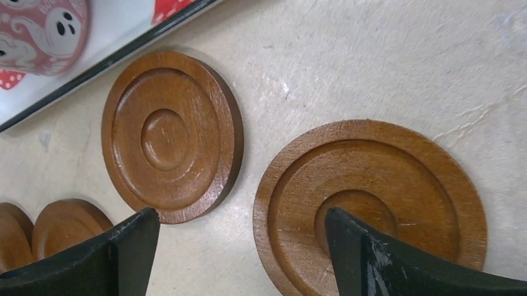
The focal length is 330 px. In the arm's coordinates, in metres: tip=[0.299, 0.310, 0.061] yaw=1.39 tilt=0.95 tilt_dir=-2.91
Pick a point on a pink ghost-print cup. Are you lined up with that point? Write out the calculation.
Pink ghost-print cup: pixel (4, 28)
Going straight down, the gripper lands at: (271, 204)
Offset right in the image ≈ -0.143 m
Offset up in the image ≈ 0.101 m
Image right, in the arm's axes = (cos(yaw), sin(yaw)) = (cos(1.39), sin(1.39)) = (0.180, 0.984)
Image up, in the arm's axes = (-sin(yaw), cos(yaw)) = (-0.984, 0.180)
Move = offset right × image right + offset up × image up = -0.143 × (0.180, 0.984) + 0.101 × (-0.984, 0.180) = (-0.125, -0.123) m
Goal = tip + move = (0.299, 0.310) + (-0.125, -0.123) = (0.174, 0.187) m
Distance to move = √((-0.125)² + (-0.123)²) = 0.175 m
Lined up (within 0.02 m)? 0.175 ≥ 0.02, so no
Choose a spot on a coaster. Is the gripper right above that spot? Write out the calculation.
Coaster: pixel (371, 211)
Going straight down, the gripper lands at: (271, 204)
Offset right in the image ≈ 0.050 m
Offset up in the image ≈ -0.001 m
Image right, in the arm's axes = (cos(yaw), sin(yaw)) = (cos(1.39), sin(1.39)) = (0.180, 0.984)
Image up, in the arm's axes = (-sin(yaw), cos(yaw)) = (-0.984, 0.180)
Move = offset right × image right + offset up × image up = 0.050 × (0.180, 0.984) + (-0.001) × (-0.984, 0.180) = (0.010, 0.049) m
Goal = tip + move = (0.299, 0.310) + (0.010, 0.049) = (0.309, 0.359) m
Distance to move = √(0.010² + 0.049²) = 0.050 m
Lined up (within 0.02 m)? 0.050 ≥ 0.02, so no
